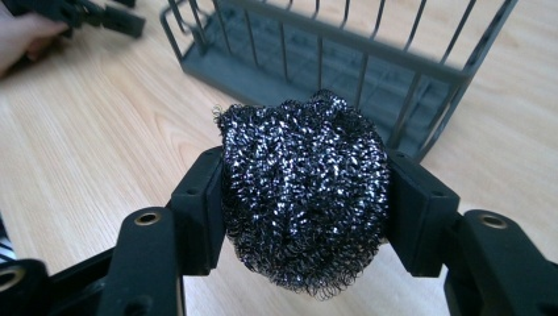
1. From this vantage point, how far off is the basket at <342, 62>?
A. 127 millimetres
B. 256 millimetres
B. 256 millimetres
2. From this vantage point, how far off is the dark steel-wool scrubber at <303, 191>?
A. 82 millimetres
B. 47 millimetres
A. 82 millimetres
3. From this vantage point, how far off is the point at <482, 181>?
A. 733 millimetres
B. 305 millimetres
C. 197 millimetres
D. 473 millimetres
C. 197 millimetres
